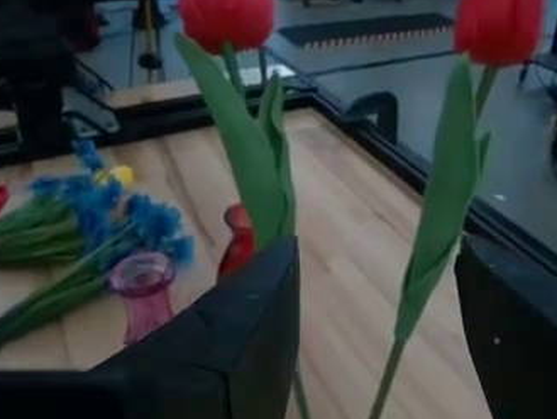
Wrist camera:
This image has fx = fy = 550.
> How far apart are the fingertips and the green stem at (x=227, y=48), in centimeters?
10.5 centimeters
